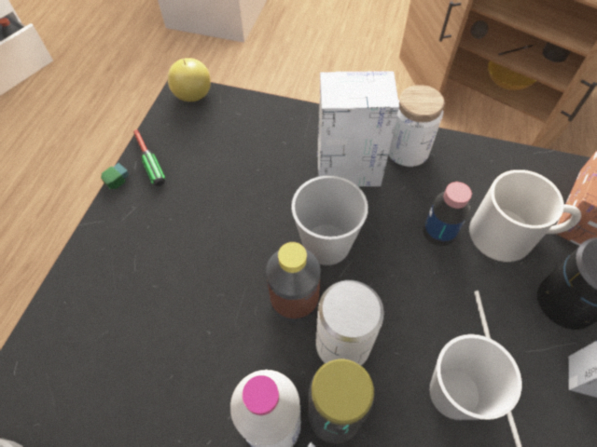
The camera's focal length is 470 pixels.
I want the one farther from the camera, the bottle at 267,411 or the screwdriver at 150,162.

the screwdriver

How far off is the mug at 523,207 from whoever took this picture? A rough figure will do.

648 mm

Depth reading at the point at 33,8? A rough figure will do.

1955 mm

